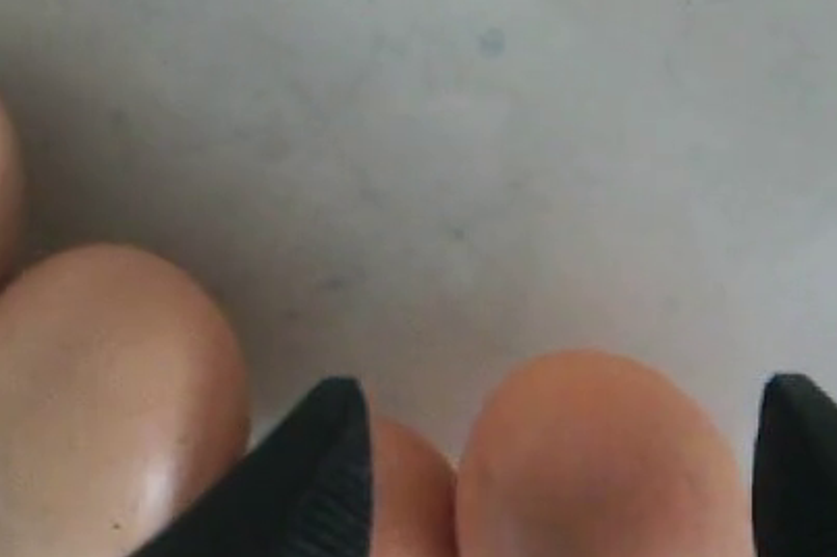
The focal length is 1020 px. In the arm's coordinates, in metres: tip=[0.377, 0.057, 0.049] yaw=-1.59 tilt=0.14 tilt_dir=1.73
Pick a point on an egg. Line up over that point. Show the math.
Egg: pixel (96, 398)
Spot straight below the gripper: (590, 335)
Error right in the image ~ -0.067 m
Error up in the image ~ -0.009 m
Image right, in the arm's axes = (cos(yaw), sin(yaw)) = (cos(-1.59), sin(-1.59)) = (-0.019, -1.000)
Image up, in the arm's axes = (-sin(yaw), cos(yaw)) = (1.000, -0.019)
Move = error right * image right + error up * image up = -0.067 * (-0.019, -1.000) + (-0.009) * (1.000, -0.019) = (-0.008, 0.067) m
New position = tip + move = (0.377, 0.057) + (-0.008, 0.067) = (0.369, 0.124) m
Distance to move = sqrt((-0.008)**2 + 0.067**2) = 0.067 m
Lined up already (within 0.02 m)? 0.067 >= 0.02, so no
